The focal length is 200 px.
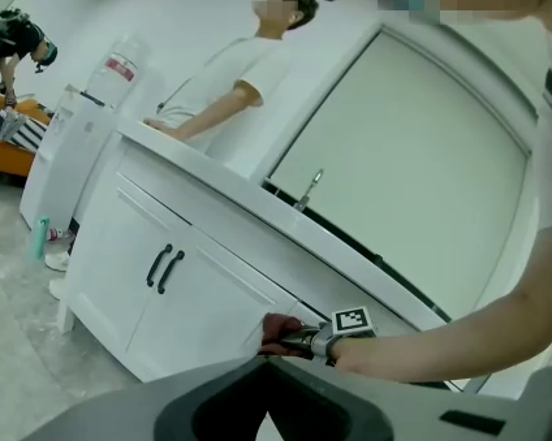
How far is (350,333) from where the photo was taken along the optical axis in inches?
10.77

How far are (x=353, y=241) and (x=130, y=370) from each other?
43.88 inches

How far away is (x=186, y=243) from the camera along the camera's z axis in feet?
1.355

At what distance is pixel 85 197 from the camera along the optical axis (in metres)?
0.965

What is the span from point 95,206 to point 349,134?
120.6 centimetres

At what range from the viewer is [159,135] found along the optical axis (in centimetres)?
41.1

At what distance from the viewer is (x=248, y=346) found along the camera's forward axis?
37.7cm

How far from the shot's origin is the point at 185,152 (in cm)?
39.9

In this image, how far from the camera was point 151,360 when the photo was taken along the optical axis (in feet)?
1.251

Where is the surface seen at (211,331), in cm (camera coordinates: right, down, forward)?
(-14.7, 24.9, 38.5)

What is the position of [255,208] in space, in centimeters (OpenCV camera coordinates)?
(-3.8, -2.3, 37.4)

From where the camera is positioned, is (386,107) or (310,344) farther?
(386,107)

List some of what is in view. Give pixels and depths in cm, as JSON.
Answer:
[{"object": "cabinet", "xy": [134, 289], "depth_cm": 40.9}, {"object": "cloth", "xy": [281, 331], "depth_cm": 35.9}]

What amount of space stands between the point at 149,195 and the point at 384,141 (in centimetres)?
119.5

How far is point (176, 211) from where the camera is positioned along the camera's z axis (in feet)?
1.387

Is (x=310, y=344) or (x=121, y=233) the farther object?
(x=121, y=233)

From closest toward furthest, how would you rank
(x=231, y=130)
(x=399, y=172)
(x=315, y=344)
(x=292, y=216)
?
1. (x=315, y=344)
2. (x=292, y=216)
3. (x=231, y=130)
4. (x=399, y=172)

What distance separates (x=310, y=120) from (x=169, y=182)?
955mm
